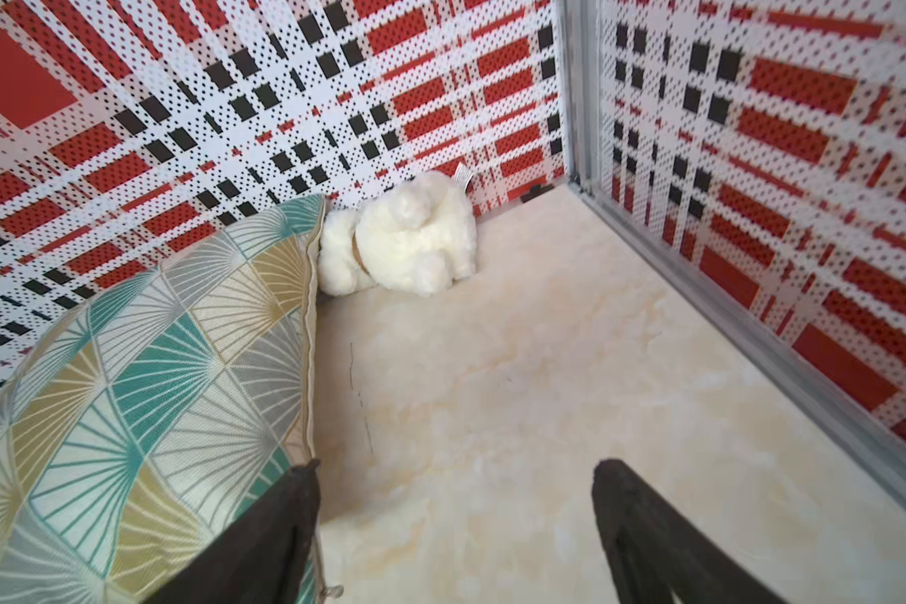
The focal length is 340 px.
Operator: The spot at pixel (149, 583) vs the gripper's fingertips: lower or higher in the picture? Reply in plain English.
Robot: The spot at pixel (149, 583) is lower in the picture.
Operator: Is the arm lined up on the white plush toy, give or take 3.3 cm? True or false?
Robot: False.
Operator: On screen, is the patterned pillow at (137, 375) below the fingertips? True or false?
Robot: False.
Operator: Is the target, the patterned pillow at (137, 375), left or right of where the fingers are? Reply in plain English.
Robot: For the patterned pillow, it's left.
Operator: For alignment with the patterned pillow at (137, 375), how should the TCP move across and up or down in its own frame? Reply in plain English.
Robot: It's 24.6 cm to the left and 7.7 cm down in the gripper's frame.
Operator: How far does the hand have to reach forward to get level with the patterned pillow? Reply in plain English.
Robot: 14.3 cm from the fingertips.
